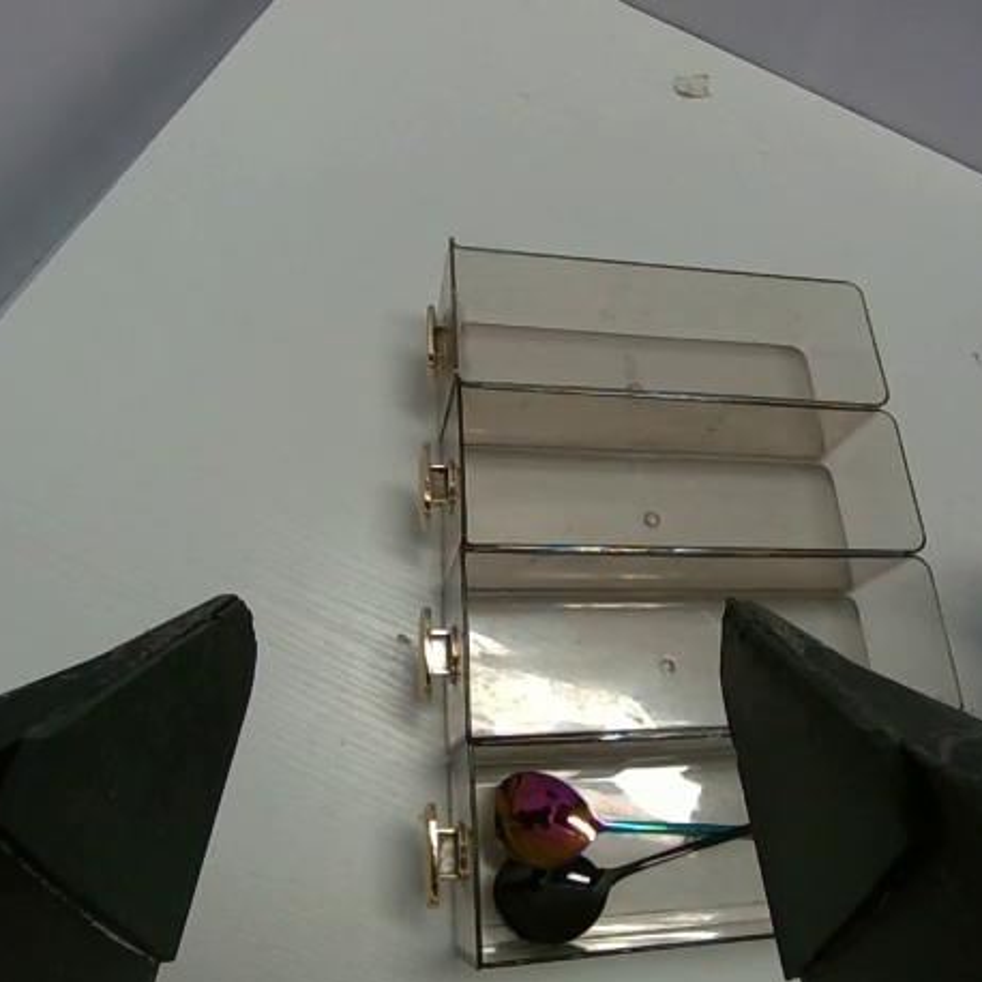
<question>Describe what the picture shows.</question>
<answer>Between two dark gripper fingers, four clear plastic bins with knobs sit in a row on a white surface, and the bin nearest the bottom of the picture holds two spoons while the others are empty.</answer>
<question>what is distance of the iridescent purple spoon @ (541, 815) to the camera
No need to be exact. Write numbers in words.</question>
<answer>thirty-five centimetres</answer>
<question>Relative to where the hand is now, is the black spoon @ (541, 901) left or right?</question>
<answer>right</answer>
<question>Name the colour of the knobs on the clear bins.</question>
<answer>Gold</answer>
